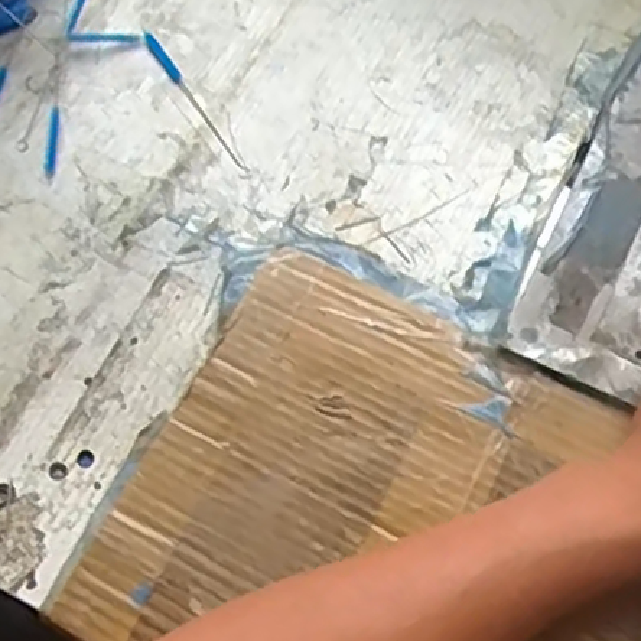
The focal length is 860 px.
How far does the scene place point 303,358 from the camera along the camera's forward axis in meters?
0.450

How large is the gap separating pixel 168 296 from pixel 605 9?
33.9 centimetres

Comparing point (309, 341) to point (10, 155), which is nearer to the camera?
point (309, 341)

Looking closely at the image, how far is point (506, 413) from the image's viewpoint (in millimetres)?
436

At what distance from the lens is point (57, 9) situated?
0.553 meters

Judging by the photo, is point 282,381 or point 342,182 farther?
point 342,182

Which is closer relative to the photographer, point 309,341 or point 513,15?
point 309,341

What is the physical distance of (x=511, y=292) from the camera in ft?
1.518

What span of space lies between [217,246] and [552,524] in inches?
9.32

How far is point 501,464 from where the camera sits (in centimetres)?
42.6

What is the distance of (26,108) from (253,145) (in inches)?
5.70

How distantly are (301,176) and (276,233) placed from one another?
40 mm

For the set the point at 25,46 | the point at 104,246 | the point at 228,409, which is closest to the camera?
the point at 228,409

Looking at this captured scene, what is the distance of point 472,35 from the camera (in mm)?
546

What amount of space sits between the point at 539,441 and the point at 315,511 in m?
0.116

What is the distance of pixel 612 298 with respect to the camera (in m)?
0.450

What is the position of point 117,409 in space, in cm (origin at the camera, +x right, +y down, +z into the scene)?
(-10.5, 4.6, 44.9)

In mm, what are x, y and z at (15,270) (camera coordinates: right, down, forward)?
(-171, -28, 482)

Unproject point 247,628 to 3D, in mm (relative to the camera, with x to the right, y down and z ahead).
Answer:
(-28, 118, 336)

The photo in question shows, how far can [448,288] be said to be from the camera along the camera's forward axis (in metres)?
0.469

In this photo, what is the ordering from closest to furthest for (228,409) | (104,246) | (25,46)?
(228,409) < (104,246) < (25,46)

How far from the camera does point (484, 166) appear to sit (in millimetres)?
503

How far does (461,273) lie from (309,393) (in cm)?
10.9
